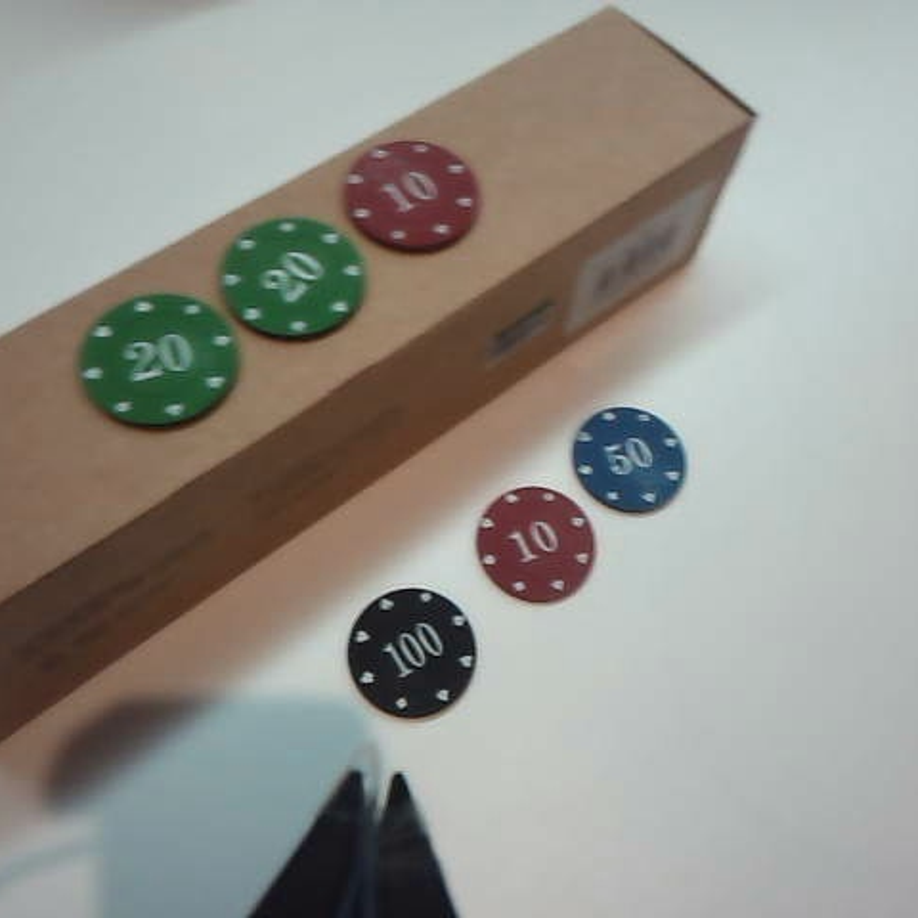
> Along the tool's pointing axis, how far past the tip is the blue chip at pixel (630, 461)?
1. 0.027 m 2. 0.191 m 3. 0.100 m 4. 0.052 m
2
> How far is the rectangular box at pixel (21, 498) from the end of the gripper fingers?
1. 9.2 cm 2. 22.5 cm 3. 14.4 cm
3
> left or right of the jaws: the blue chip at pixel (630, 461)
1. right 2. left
1
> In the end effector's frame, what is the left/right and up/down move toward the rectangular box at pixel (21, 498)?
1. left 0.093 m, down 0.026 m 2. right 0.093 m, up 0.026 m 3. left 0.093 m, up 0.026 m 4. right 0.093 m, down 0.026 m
1
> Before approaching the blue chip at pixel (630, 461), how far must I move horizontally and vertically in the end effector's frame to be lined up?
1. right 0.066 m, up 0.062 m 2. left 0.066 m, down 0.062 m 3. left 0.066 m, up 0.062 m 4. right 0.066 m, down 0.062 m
4
